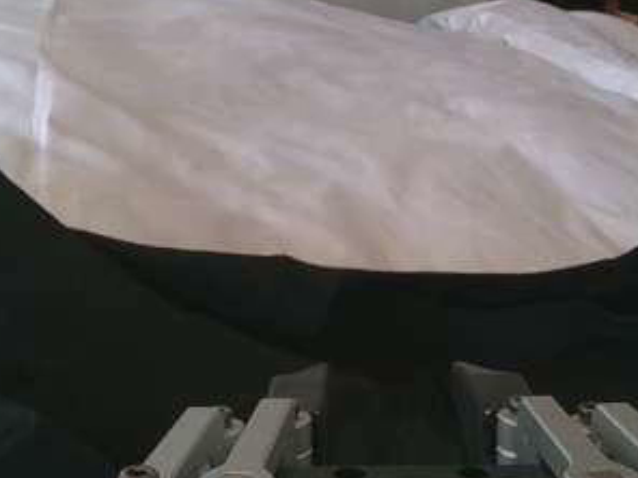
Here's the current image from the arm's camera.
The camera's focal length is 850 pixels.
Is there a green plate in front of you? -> No, there is no green plate in view.
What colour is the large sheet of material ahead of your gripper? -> The sheet is whitish, with a slight pinkish-beige tint.
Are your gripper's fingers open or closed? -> Open, with a gap between them.
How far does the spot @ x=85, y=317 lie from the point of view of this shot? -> 27.6cm
